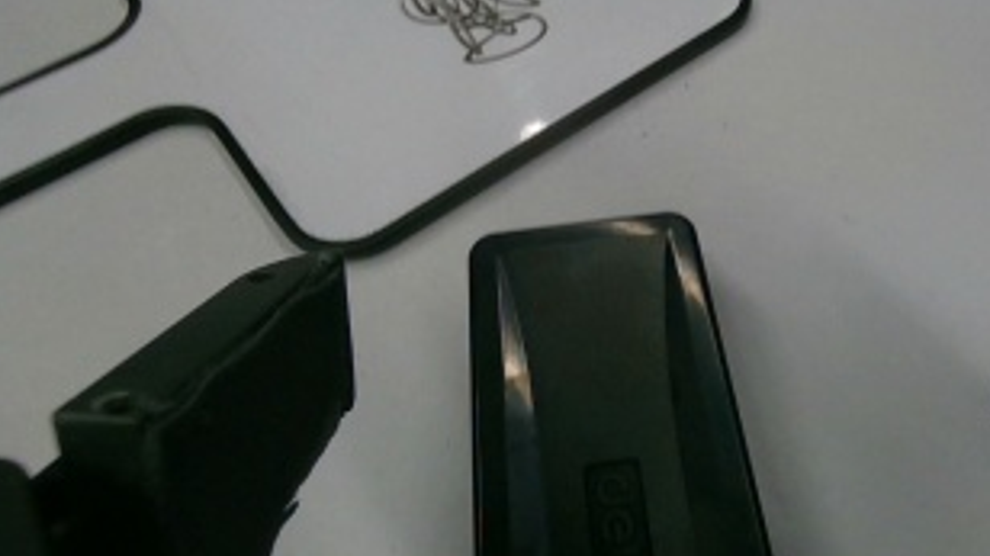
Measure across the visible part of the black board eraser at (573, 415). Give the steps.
True span ~ 4.8 cm
Opposite edges: (473, 417), (736, 412)
Apparent span = sqrt((736 - 473)**2 + (417 - 412)**2) = 263 px
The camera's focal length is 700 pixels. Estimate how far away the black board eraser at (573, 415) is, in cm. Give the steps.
Depth = focal length * true span / apparent span = 700 * 4.8 / 263 = 12.8 cm
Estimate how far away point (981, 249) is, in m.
0.17
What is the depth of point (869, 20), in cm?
22.2
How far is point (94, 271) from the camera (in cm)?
17.9
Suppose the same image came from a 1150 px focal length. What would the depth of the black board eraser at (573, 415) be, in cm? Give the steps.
Depth = focal length * true span / apparent span = 1150 * 4.8 / 263 = 21.0 cm
